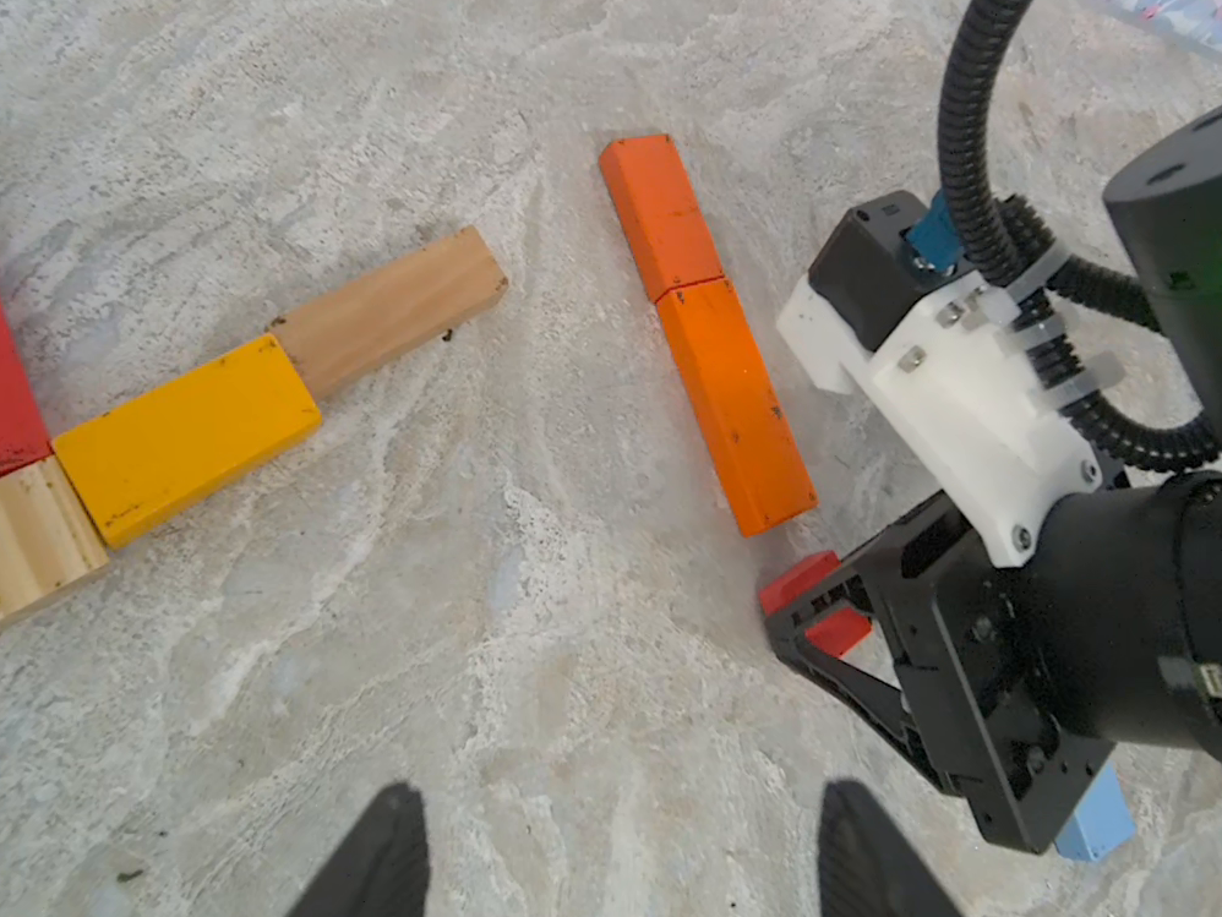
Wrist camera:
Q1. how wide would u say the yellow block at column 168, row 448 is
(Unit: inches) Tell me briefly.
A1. The yellow block at column 168, row 448 is roughly 1.2 inches across.

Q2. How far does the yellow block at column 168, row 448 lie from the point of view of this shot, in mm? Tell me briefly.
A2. The yellow block at column 168, row 448 has a depth from the camera of 219 millimeters.

